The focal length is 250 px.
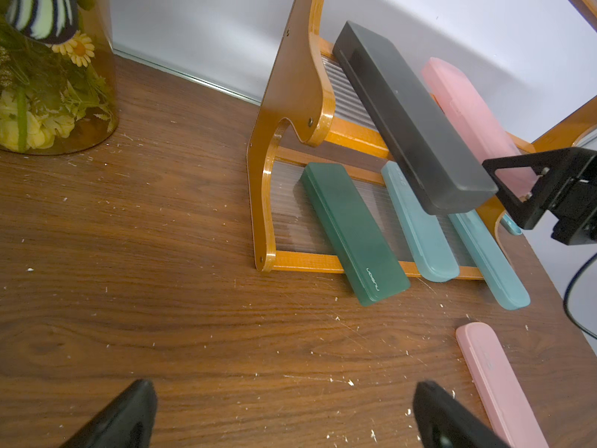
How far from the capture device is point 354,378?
0.271m

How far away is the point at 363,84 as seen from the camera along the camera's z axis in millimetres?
238

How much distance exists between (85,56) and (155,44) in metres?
0.210

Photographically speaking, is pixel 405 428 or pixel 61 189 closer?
pixel 61 189

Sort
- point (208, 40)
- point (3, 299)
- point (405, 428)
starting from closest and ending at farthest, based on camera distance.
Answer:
point (3, 299) < point (405, 428) < point (208, 40)

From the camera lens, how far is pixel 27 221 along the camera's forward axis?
21.8cm

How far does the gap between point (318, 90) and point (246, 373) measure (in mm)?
235

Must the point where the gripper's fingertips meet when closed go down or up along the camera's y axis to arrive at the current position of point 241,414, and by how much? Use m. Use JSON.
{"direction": "down", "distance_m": 0.100}

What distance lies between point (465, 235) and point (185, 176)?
0.487 metres

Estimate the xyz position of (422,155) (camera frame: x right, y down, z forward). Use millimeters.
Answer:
(94, -48, 197)

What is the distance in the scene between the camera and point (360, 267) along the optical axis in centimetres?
29.3

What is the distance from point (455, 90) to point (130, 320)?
44.6cm

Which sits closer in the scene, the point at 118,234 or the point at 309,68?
the point at 309,68

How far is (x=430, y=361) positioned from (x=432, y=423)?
0.999ft

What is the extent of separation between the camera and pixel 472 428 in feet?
0.221

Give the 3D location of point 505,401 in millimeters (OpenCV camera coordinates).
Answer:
(275, 220, 324)

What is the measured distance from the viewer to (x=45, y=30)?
0.631 feet

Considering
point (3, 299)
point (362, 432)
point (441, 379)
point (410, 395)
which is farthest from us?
point (441, 379)

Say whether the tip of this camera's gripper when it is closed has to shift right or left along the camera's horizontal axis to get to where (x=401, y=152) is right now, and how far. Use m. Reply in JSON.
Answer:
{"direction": "right", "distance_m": 0.085}

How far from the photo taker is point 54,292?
0.199 meters

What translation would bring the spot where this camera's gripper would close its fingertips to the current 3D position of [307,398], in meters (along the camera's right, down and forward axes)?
(0.011, 0.105, 0.148)

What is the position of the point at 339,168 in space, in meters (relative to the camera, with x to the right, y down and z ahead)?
(0.061, -0.075, 0.383)

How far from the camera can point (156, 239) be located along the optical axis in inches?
10.17

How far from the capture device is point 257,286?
0.278 metres

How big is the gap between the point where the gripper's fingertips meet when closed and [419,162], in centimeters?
17.4

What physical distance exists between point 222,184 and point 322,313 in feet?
0.657

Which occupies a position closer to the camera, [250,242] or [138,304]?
[138,304]
